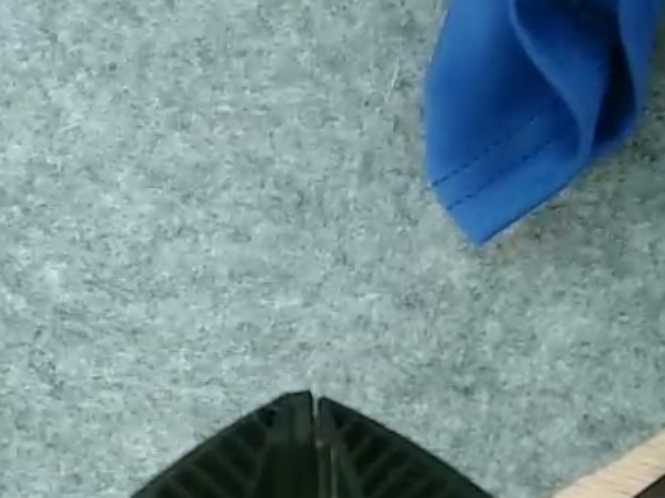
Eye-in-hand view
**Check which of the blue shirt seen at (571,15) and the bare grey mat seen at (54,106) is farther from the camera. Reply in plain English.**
Between the blue shirt seen at (571,15) and the bare grey mat seen at (54,106), the greater distance from the camera belongs to the bare grey mat.

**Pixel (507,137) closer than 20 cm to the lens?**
Yes.

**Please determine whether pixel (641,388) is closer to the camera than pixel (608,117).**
No.

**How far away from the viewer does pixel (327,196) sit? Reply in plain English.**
Relative to the camera, pixel (327,196) sits at a depth of 19.0 cm.

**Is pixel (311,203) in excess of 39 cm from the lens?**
No.

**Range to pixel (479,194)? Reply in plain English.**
Pixel (479,194) sits 17.7 cm from the camera.

